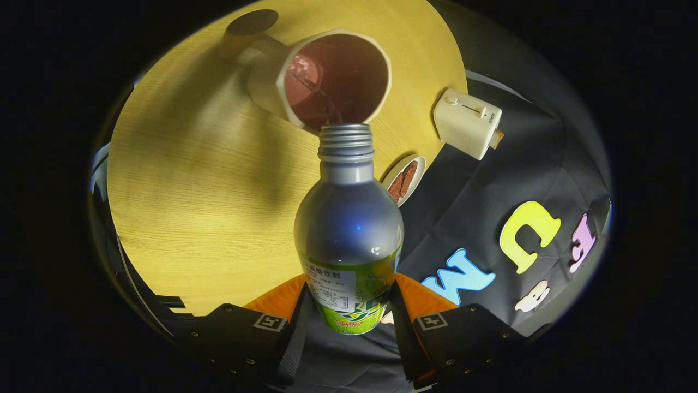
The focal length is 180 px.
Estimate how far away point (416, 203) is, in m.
0.727
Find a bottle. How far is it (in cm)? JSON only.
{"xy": [347, 228], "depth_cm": 7.9}
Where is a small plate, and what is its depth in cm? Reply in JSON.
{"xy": [401, 165], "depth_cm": 44.3}
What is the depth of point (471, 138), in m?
0.369
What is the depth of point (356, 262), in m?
0.081
